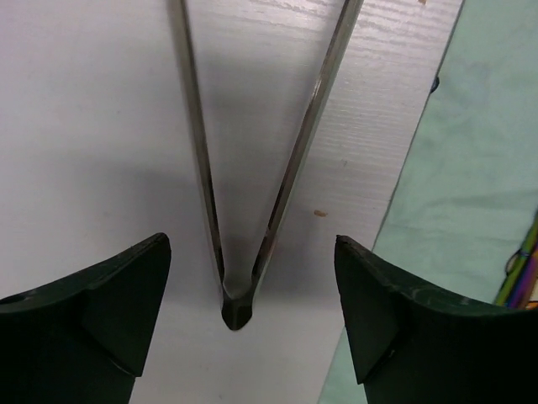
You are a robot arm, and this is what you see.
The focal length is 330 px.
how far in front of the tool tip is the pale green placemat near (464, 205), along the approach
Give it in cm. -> 2.7 cm
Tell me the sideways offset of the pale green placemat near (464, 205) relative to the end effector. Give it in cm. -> 11.0 cm right
